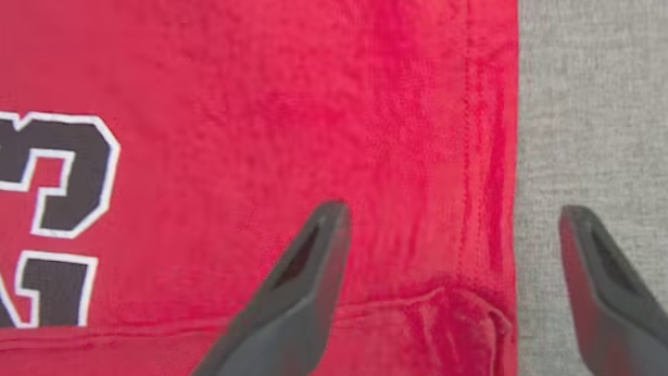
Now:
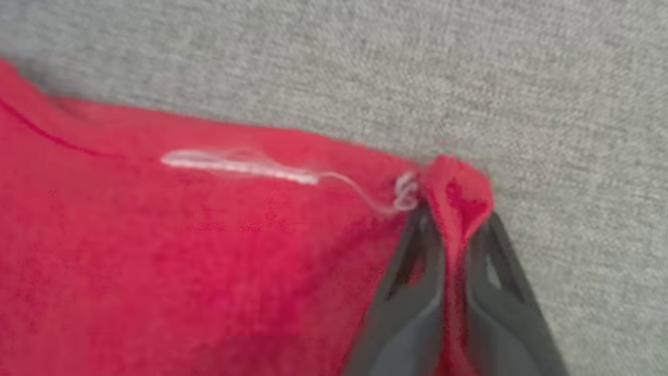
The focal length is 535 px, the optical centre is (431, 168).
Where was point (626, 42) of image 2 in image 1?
out of view
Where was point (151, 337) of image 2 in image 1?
out of view
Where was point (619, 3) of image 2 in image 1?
out of view
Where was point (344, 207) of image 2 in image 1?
out of view
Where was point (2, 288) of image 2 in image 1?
out of view
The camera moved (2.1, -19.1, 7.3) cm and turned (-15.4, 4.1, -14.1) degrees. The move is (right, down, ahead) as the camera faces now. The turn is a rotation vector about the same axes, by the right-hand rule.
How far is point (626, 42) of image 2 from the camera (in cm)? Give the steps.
Match in image 1: out of view, so can't triangulate
Depth ≈ 10.2 cm
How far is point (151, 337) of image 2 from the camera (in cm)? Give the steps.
Match in image 1: out of view, so can't triangulate
Depth ≈ 9.3 cm
